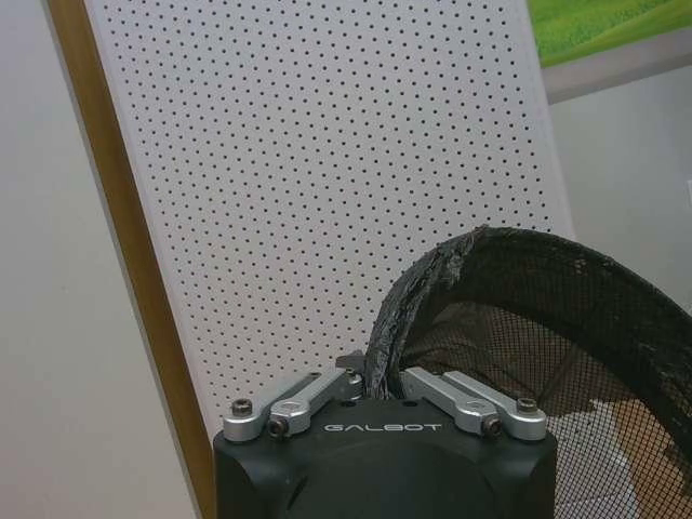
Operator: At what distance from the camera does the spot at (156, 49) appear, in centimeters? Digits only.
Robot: 53.6
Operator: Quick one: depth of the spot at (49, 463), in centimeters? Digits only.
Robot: 65.6
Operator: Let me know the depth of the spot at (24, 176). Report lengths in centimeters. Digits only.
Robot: 60.8
